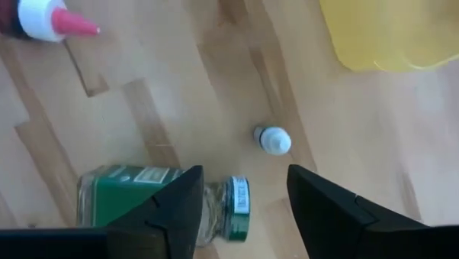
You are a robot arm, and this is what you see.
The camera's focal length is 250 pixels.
Checking the white cap seen at (275, 140) against the yellow bin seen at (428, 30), the one nearer my gripper is the white cap.
